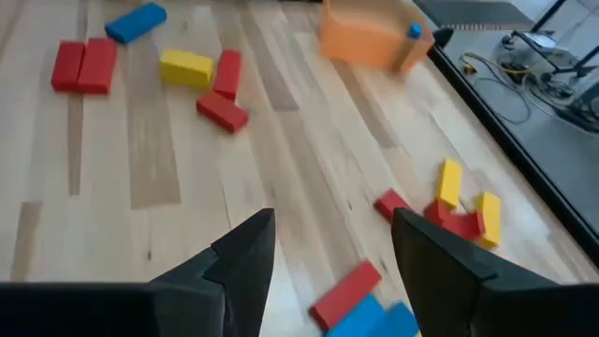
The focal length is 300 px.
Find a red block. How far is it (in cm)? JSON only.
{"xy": [342, 299], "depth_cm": 27.9}
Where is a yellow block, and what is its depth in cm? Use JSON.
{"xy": [185, 68], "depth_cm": 38.2}
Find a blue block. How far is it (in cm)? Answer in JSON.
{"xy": [136, 23], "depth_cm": 42.5}
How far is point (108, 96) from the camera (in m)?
0.360
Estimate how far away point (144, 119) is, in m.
0.355
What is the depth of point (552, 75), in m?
2.552
